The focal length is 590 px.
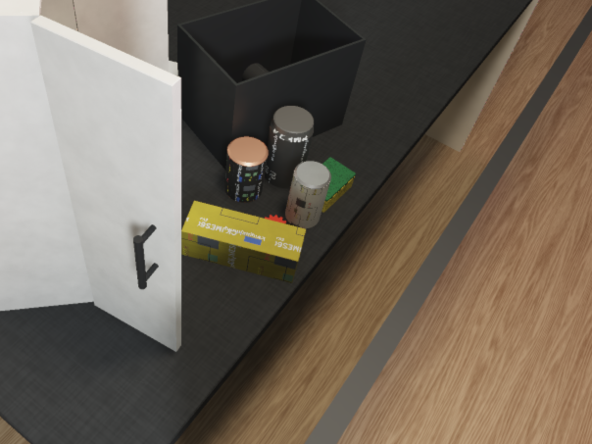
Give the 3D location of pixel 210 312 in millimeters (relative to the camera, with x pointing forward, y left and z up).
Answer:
(963, 142, -149)

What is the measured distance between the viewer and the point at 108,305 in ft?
2.981

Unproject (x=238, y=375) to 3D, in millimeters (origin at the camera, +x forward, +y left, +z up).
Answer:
(1664, 164, -437)

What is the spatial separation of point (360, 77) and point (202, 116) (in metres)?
0.453

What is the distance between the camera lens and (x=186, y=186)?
112.2 cm

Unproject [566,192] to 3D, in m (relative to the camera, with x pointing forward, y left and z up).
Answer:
(2.339, -1.047, 0.115)

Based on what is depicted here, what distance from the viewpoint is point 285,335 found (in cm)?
176.6

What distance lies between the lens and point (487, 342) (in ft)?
6.109

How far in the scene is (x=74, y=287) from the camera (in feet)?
2.948

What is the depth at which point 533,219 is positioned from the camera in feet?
7.295

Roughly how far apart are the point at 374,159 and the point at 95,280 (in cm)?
64.2

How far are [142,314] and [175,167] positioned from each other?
1.176 feet

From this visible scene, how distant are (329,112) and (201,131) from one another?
0.894ft

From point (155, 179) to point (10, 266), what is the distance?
1.158 ft

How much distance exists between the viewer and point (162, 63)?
105.7 cm

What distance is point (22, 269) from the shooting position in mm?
833

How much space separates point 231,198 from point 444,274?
1104 millimetres

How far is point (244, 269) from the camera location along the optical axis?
1018 mm
